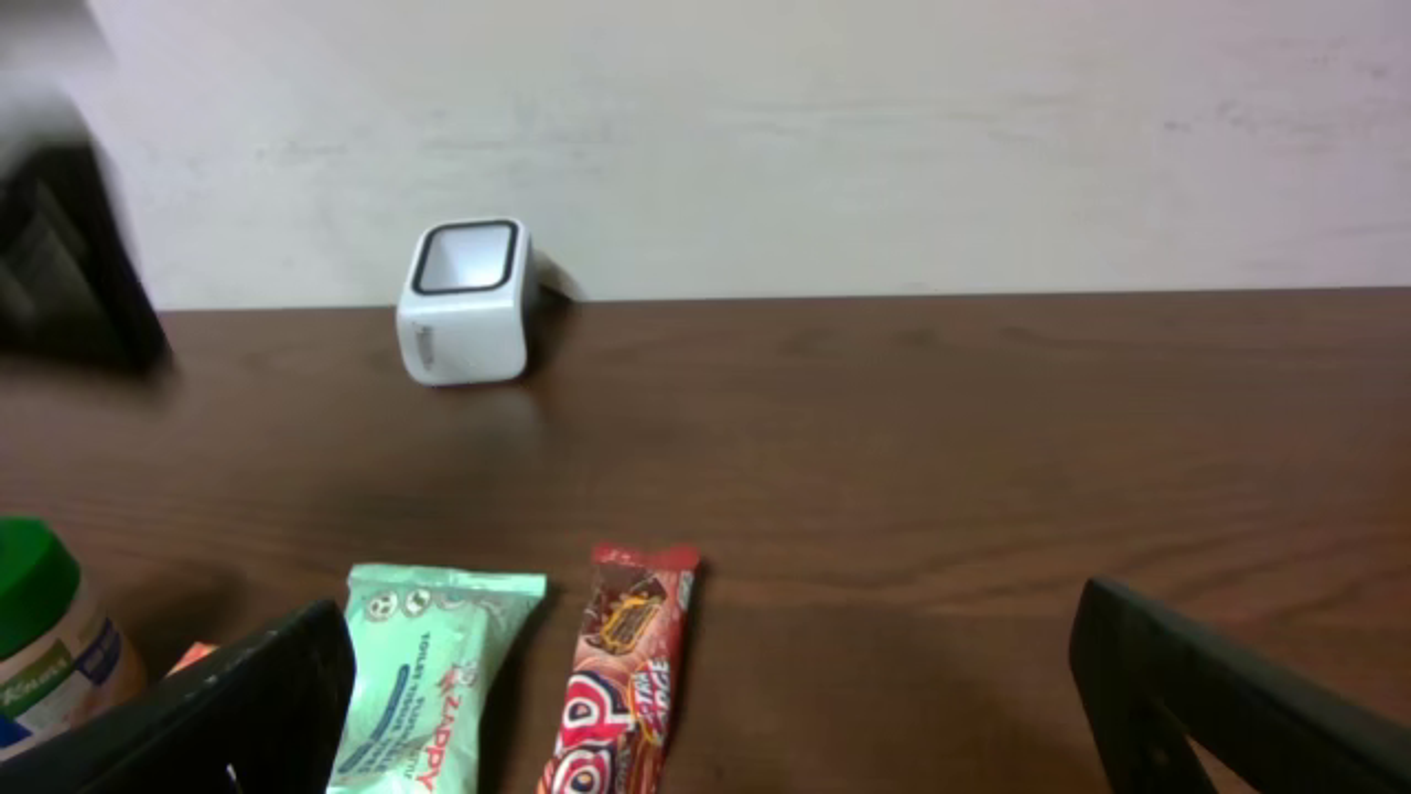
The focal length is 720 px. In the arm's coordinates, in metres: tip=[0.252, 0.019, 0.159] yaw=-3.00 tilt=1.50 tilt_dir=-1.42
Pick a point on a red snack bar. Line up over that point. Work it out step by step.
Red snack bar: at (622, 676)
Going straight down, the gripper lands: below the image
Error right in the image ≈ -0.041 m
Error up in the image ≈ 0.116 m
Image right, in the arm's axes = (cos(yaw), sin(yaw)) = (cos(-3.00), sin(-3.00)) = (-0.990, -0.141)
Image up, in the arm's axes = (-sin(yaw), cos(yaw)) = (0.141, -0.990)
Move = error right × image right + error up × image up = -0.041 × (-0.990, -0.141) + 0.116 × (0.141, -0.990) = (0.057, -0.109) m
Goal = tip + move = (0.252, 0.019) + (0.057, -0.109) = (0.309, -0.090) m
Distance to move = √(0.057² + (-0.109)²) = 0.123 m
Lined up before moving (within 0.02 m)? 0.123 ≥ 0.02, so no
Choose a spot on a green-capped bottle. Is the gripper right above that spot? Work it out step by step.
Green-capped bottle: at (40, 629)
Going straight down, the gripper lands: below the image
Error right in the image ≈ -0.240 m
Error up in the image ≈ 0.109 m
Image right, in the arm's axes = (cos(yaw), sin(yaw)) = (cos(-3.00), sin(-3.00)) = (-0.990, -0.141)
Image up, in the arm's axes = (-sin(yaw), cos(yaw)) = (0.141, -0.990)
Move = error right × image right + error up × image up = -0.240 × (-0.990, -0.141) + 0.109 × (0.141, -0.990) = (0.253, -0.074) m
Goal = tip + move = (0.252, 0.019) + (0.253, -0.074) = (0.505, -0.055) m
Distance to move = √(0.253² + (-0.074)²) = 0.264 m
Lined up (within 0.02 m)? 0.264 ≥ 0.02, so no
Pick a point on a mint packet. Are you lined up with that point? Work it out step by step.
Mint packet: at (424, 676)
Going straight down, the gripper lands: below the image
Error right in the image ≈ -0.113 m
Error up in the image ≈ 0.113 m
Image right, in the arm's axes = (cos(yaw), sin(yaw)) = (cos(-3.00), sin(-3.00)) = (-0.990, -0.141)
Image up, in the arm's axes = (-sin(yaw), cos(yaw)) = (0.141, -0.990)
Move = error right × image right + error up × image up = -0.113 × (-0.990, -0.141) + 0.113 × (0.141, -0.990) = (0.128, -0.096) m
Goal = tip + move = (0.252, 0.019) + (0.128, -0.096) = (0.380, -0.077) m
Distance to move = √(0.128² + (-0.096)²) = 0.160 m
Lined up (within 0.02 m)? 0.160 ≥ 0.02, so no
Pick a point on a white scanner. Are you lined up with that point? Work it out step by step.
White scanner: at (466, 298)
Going straight down, the gripper lands: below the image
Error right in the image ≈ -0.167 m
Error up in the image ≈ 0.382 m
Image right, in the arm's axes = (cos(yaw), sin(yaw)) = (cos(-3.00), sin(-3.00)) = (-0.990, -0.141)
Image up, in the arm's axes = (-sin(yaw), cos(yaw)) = (0.141, -0.990)
Move = error right × image right + error up × image up = -0.167 × (-0.990, -0.141) + 0.382 × (0.141, -0.990) = (0.219, -0.355) m
Goal = tip + move = (0.252, 0.019) + (0.219, -0.355) = (0.471, -0.336) m
Distance to move = √(0.219² + (-0.355)²) = 0.417 m
Lined up (within 0.02 m)? 0.417 ≥ 0.02, so no
